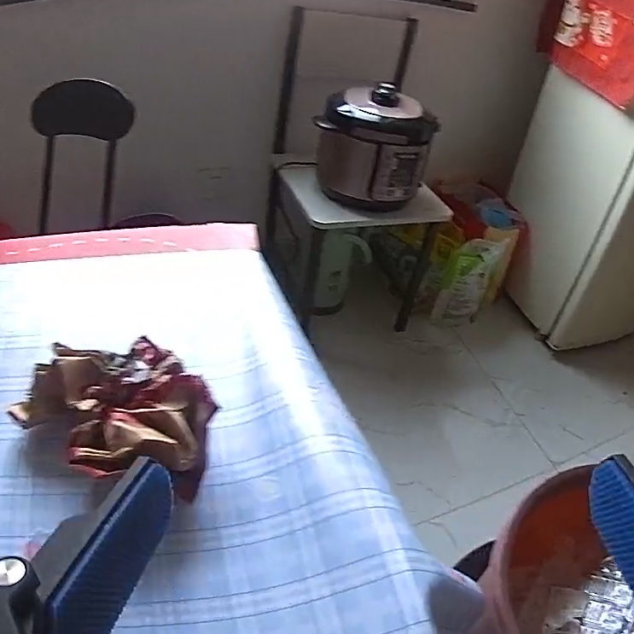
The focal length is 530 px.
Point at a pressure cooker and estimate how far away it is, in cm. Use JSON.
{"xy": [375, 134], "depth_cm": 110.7}
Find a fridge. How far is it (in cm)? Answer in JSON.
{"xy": [612, 192], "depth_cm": 132.3}
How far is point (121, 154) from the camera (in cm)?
122.4
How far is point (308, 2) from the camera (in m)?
1.17
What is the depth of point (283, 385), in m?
0.41
